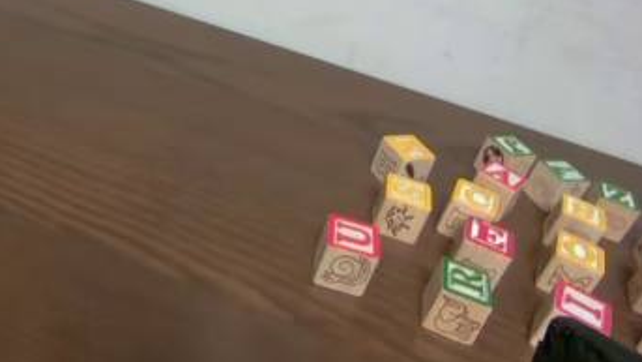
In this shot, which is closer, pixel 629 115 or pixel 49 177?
pixel 49 177

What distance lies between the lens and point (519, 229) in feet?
1.535

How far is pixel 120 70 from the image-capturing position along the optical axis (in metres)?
0.487

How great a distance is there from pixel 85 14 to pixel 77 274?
342mm

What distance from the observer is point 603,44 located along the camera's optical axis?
57.7 cm

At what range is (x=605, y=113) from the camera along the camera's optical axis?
611mm

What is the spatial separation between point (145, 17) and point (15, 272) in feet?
1.181

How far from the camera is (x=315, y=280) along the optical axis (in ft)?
1.162

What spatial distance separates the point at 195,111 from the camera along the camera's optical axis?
469 millimetres

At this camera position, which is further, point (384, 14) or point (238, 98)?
point (384, 14)

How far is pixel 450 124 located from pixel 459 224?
176 millimetres

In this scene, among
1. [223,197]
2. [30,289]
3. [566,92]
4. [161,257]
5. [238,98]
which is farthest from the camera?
[566,92]

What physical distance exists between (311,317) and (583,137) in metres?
0.408

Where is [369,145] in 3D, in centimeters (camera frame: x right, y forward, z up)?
(3.8, 50.6, 3.0)

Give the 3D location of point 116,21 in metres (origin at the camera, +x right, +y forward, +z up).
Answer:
(-0.198, 0.563, 0.154)

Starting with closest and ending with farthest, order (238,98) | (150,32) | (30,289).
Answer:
1. (30,289)
2. (238,98)
3. (150,32)

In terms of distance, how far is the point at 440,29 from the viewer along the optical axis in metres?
0.593

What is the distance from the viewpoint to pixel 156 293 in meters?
0.313

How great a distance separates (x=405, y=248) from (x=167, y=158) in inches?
6.65

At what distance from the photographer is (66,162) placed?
0.373 m

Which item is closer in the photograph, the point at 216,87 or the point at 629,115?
the point at 216,87

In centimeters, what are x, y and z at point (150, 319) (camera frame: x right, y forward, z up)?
(-8.5, 29.8, -6.9)

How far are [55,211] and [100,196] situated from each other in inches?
1.18
